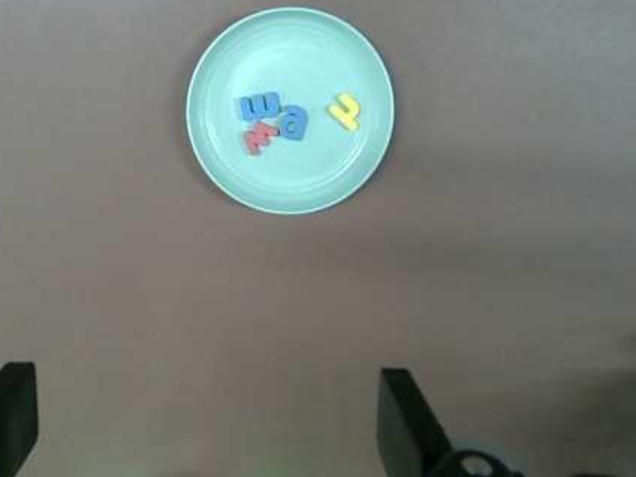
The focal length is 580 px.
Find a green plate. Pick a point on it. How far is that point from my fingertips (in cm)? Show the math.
Where the fingertips would meet: pixel (209, 396), depth ≈ 16.4 cm
Green plate: pixel (298, 54), depth ≈ 56.7 cm
Forward = object depth - fingertip depth = 56.7 - 16.4 = 40.3 cm
Right of the fingertips ≈ 6.2 cm
Down from the fingertips ≈ -18.2 cm
Distance = √(forward² + right² + down²) = √(40.3² + 6.2² + (-18.2)²) = 44.7 cm
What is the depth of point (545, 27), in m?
0.56
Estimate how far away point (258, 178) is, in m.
0.59
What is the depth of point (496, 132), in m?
0.58
